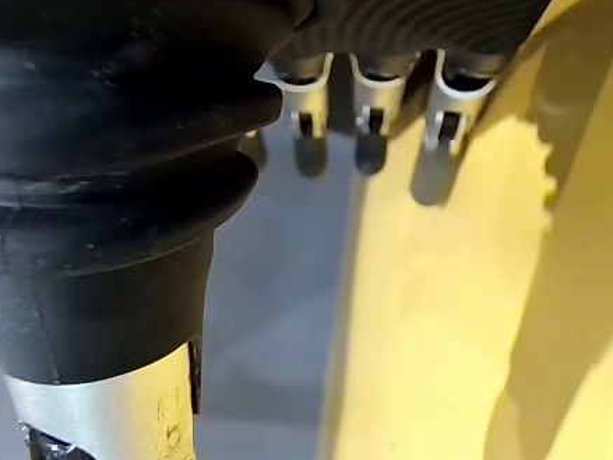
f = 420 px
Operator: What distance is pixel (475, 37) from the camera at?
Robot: 0.083m
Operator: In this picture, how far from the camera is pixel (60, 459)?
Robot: 0.078m
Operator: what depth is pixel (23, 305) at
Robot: 0.064m
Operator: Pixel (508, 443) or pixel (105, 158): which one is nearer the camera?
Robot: pixel (105, 158)
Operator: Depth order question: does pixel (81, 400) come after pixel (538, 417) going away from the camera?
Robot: no
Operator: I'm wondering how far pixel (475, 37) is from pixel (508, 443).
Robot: 0.109m
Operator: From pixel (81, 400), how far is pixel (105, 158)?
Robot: 0.046m
